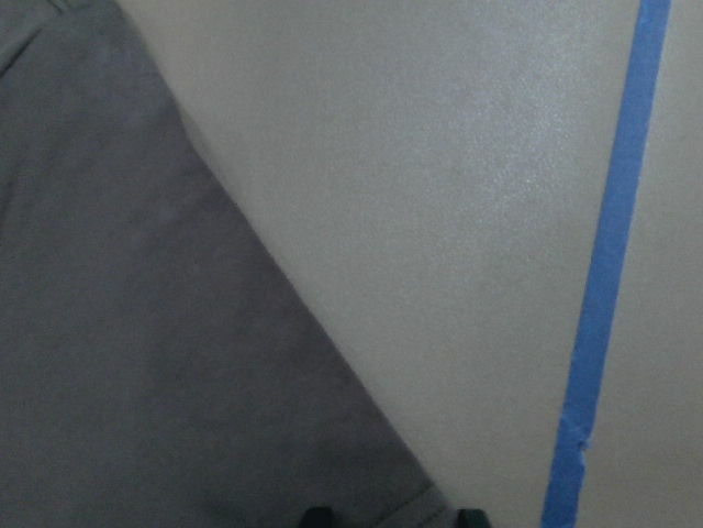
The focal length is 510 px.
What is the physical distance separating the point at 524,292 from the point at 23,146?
0.567ft

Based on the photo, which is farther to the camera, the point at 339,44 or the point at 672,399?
the point at 339,44

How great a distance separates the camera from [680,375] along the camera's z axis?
156 millimetres

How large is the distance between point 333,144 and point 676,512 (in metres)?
0.154

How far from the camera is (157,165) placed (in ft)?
0.557

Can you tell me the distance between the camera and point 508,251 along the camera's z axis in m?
0.163

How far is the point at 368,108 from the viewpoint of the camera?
0.171 metres

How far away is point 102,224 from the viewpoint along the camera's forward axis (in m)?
0.167

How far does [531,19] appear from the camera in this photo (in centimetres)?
17.5

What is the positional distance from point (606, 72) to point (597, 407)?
110 millimetres

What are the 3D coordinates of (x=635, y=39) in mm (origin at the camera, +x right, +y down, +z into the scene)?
(96, -76, 172)

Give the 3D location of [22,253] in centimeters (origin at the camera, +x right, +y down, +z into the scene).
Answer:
(-10.8, -0.3, 16.5)

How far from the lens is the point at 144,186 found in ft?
0.554

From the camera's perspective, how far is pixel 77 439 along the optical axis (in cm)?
15.6

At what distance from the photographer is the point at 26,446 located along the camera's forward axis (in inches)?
6.14

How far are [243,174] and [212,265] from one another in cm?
3.2

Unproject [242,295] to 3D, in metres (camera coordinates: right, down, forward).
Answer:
(-0.035, 0.011, 0.163)

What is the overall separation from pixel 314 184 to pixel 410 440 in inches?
3.40

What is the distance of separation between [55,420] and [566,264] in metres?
0.167
